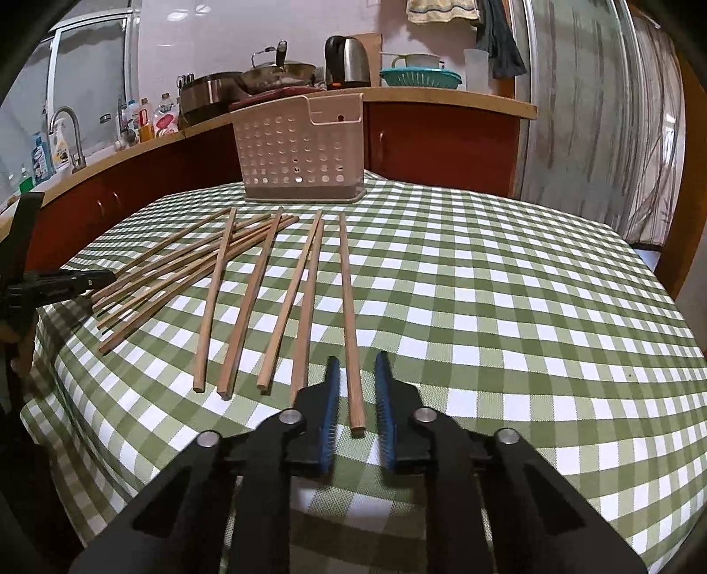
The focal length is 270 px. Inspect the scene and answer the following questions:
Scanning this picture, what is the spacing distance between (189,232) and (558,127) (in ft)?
5.30

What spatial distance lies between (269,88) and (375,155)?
1.824ft

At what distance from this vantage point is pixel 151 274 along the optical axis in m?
0.21

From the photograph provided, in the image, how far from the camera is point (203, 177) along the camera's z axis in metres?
0.84

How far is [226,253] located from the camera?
0.746ft

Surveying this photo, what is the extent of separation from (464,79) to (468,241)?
3.187 feet

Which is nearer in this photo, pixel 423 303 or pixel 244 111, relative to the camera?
pixel 423 303

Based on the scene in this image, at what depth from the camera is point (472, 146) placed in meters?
0.53

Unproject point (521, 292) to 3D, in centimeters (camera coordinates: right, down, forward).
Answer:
(12.3, -0.4, 17.5)

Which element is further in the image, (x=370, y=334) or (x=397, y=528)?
(x=370, y=334)

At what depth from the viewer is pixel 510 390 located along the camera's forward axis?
114 mm

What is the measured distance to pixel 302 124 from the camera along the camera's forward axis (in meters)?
0.28

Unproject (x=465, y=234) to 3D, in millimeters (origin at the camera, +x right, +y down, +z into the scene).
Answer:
(110, -64, 252)

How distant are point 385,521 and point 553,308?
6.87 inches

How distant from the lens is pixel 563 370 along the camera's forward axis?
0.382ft

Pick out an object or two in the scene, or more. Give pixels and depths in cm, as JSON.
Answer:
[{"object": "beige perforated plastic basket", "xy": [301, 150], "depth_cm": 29.9}]

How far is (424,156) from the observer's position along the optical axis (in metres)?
0.59

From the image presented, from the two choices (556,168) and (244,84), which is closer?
(244,84)
